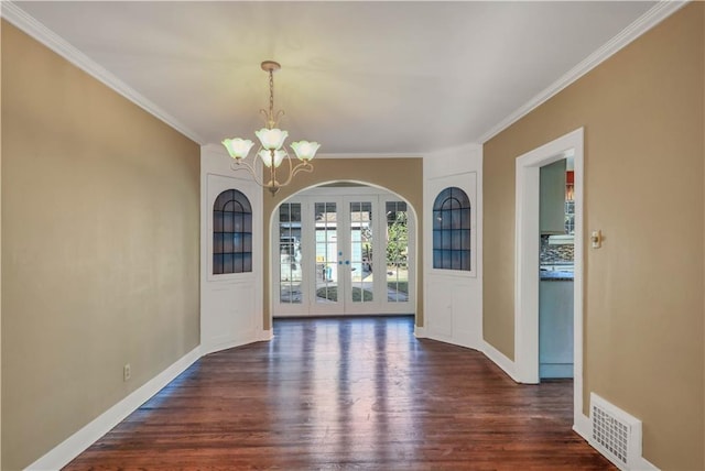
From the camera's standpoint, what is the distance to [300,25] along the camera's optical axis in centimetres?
197

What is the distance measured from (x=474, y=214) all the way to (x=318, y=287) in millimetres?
3051

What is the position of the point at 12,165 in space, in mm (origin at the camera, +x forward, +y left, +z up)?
(1891, 1728, 356)

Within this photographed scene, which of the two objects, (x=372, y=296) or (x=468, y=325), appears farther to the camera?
(x=372, y=296)

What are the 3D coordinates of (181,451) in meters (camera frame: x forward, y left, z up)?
(2.39, 1.10, -1.39)

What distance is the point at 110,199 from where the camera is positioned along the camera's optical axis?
2682 mm

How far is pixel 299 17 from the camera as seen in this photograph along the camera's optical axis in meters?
1.90

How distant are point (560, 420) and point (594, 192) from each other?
1.69 meters

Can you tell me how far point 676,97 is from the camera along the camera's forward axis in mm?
1823

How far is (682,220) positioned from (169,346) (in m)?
3.95

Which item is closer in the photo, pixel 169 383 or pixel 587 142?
pixel 587 142

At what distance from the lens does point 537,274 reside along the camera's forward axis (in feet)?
11.3

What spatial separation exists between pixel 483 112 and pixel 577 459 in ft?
8.96

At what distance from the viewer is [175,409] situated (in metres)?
2.96

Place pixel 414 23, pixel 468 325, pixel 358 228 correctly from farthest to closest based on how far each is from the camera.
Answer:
pixel 358 228
pixel 468 325
pixel 414 23

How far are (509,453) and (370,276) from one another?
13.8 feet

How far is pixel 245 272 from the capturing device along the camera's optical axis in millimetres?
4781

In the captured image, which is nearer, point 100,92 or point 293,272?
point 100,92

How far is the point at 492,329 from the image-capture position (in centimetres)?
412

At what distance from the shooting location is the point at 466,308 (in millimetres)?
4586

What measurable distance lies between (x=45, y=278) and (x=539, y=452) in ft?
10.3

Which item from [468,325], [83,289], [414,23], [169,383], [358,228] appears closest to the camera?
[414,23]

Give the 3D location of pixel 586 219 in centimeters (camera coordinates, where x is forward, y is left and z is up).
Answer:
(250, -157, 11)
